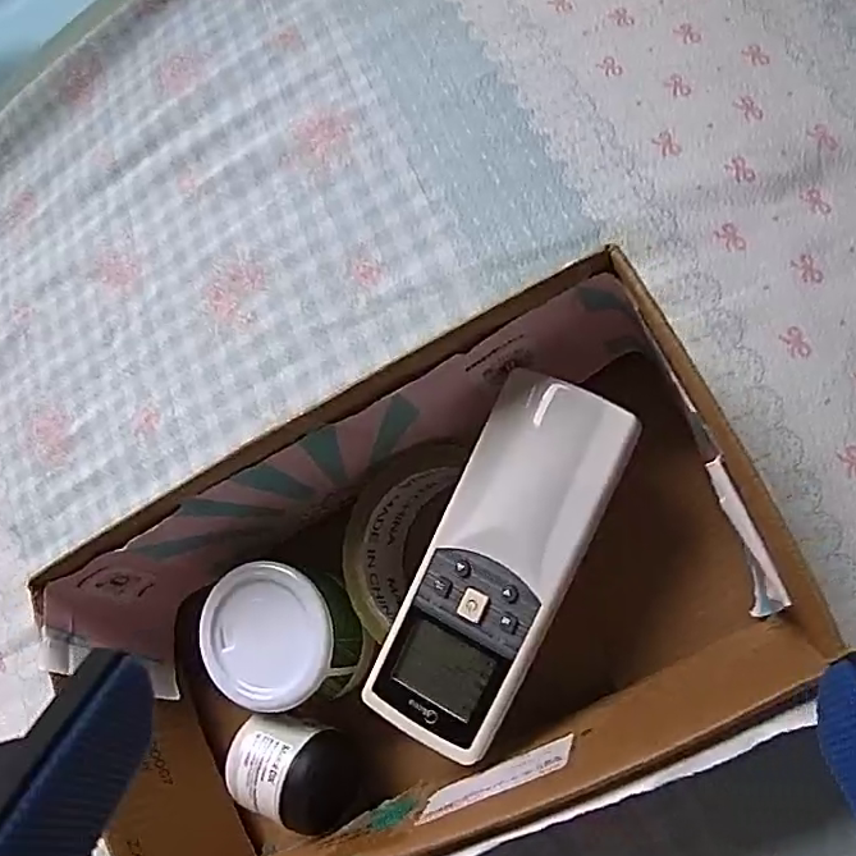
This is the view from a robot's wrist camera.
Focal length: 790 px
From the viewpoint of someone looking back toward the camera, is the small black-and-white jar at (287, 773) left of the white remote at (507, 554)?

no

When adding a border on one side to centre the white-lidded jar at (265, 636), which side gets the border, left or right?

left

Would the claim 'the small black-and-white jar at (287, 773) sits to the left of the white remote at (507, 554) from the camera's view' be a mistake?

no

